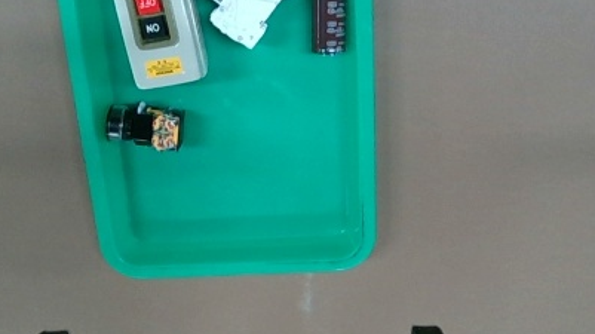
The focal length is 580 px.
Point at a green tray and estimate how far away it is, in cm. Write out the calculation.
Location: (267, 189)
Endpoints: (74, 99), (372, 85)
Size in pixels = √((372 − 74)² + (99 − 85)²) = 298 px
Physical size ≈ 26.2 cm
Depth = focal length × physical size ÷ size in pixels = 580 × 26.2 ÷ 298 = 51.0 cm
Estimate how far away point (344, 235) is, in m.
0.56
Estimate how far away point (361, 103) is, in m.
0.50
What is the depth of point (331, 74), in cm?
52.3
